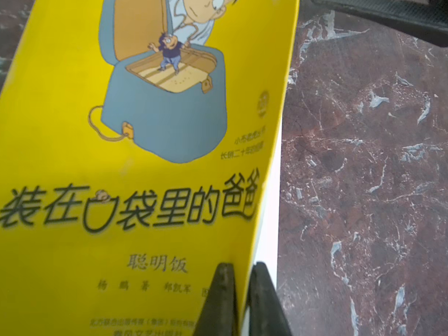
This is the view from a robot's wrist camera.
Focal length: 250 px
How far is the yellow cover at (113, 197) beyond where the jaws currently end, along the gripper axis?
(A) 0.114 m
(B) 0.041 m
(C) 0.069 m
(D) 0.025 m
(D)
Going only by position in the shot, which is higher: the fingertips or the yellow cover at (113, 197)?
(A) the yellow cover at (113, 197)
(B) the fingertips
(A)
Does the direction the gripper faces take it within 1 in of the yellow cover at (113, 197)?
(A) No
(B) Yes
(A)
